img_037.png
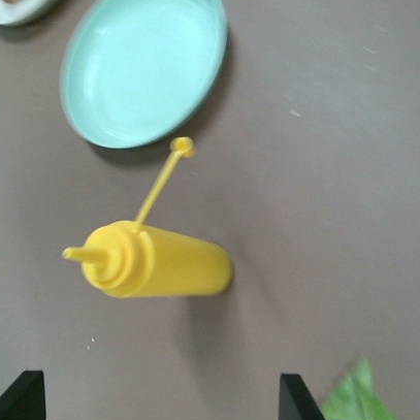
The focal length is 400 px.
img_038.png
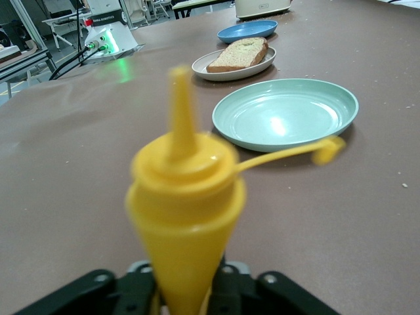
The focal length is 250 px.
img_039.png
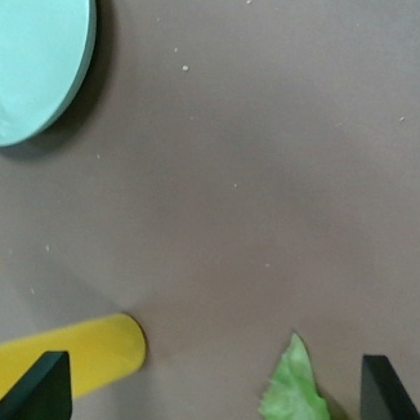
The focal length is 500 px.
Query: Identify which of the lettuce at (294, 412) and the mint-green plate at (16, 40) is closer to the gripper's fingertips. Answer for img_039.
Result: the lettuce
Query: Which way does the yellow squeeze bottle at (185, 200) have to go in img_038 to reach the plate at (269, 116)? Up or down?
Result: up
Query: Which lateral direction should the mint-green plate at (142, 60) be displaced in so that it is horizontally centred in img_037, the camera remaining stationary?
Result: right
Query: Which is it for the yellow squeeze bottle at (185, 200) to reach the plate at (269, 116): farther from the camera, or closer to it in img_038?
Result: farther
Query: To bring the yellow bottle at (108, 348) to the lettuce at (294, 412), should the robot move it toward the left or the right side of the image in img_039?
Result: right
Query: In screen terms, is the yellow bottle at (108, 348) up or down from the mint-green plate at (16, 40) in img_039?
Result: down
